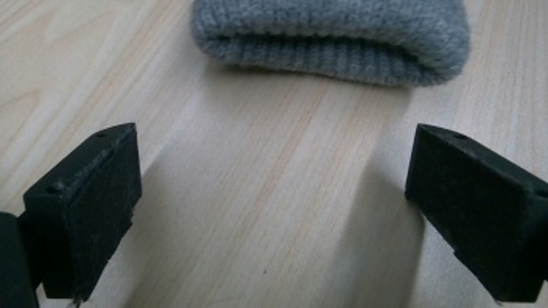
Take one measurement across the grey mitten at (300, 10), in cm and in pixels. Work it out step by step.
Real span ≈ 7.9 cm
Edges: (195, 10), (463, 10)
Span in the image = 463 - 195 = 268 px
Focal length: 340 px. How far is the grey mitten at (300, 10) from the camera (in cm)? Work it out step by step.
Distance from the camera = focal length × real span / span in the image = 340 × 7.9 / 268 = 10.0 cm
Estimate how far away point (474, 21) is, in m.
0.135
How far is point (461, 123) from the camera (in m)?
0.115
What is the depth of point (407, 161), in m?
0.109
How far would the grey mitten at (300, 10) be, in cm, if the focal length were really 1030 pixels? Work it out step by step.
Distance from the camera = focal length × real span / span in the image = 1030 × 7.9 / 268 = 30.4 cm
